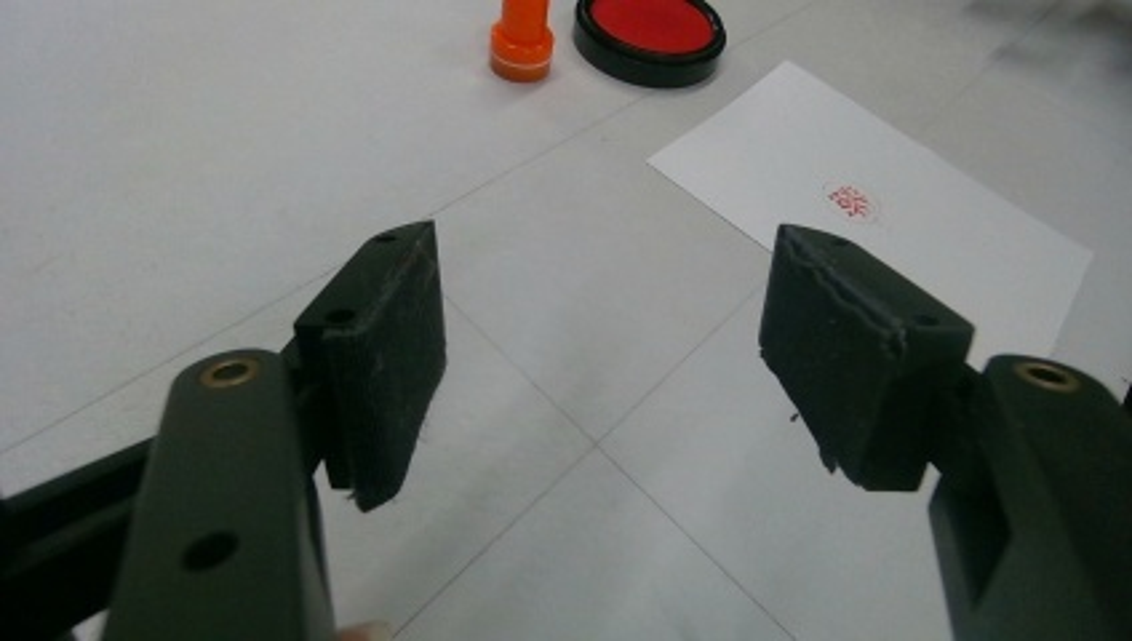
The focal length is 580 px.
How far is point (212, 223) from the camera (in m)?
0.176
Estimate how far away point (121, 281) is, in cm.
16.1
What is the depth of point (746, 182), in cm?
22.2
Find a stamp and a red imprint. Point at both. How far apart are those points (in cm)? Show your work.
Stamp: pixel (521, 41), depth ≈ 22.9 cm
Red imprint: pixel (850, 201), depth ≈ 22.4 cm
Offset across the image ≈ 14.3 cm
Depth offset = 22.9 − 22.4 = 0.5 cm
Distance = √(offset across the image² + depth offset²) = √(14.3² + 0.5²) = 14.3 cm
